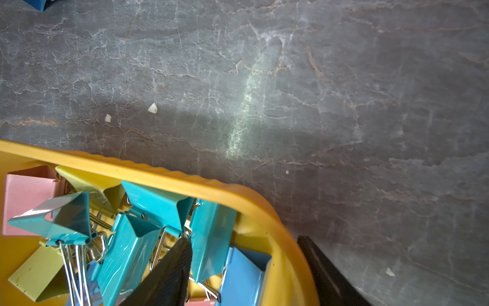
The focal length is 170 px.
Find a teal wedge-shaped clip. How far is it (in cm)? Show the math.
Location: (58, 220)
Endpoints: (47, 199), (50, 245)
Apparent span = sqrt((50 - 47)^2 + (245 - 199)^2) = 46 px
Real span: about 3.3 cm
Distance = focal length * real span / apparent span = 170 * 3.3 / 46 = 12.2 cm
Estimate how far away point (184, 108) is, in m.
0.153
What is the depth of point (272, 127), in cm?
13.9
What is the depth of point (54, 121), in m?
0.179
